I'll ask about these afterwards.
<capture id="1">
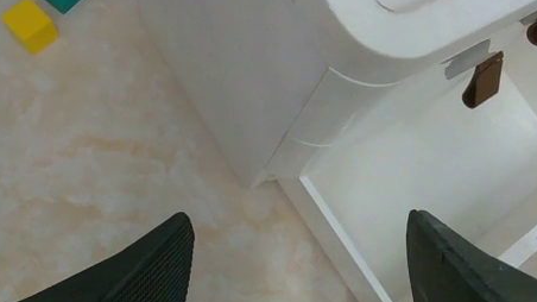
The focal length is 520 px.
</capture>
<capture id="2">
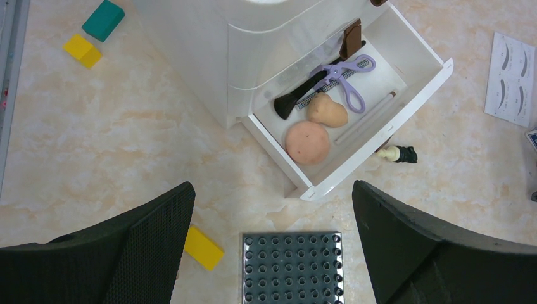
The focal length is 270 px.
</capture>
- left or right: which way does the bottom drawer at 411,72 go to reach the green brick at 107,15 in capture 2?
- Left
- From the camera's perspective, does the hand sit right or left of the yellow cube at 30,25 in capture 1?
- Right
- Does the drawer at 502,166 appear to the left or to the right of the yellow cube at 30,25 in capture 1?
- Right
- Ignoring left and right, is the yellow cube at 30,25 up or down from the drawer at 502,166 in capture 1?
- Up
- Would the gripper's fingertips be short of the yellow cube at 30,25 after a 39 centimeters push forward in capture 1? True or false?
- False
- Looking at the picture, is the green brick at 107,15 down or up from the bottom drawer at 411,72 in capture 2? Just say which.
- Up
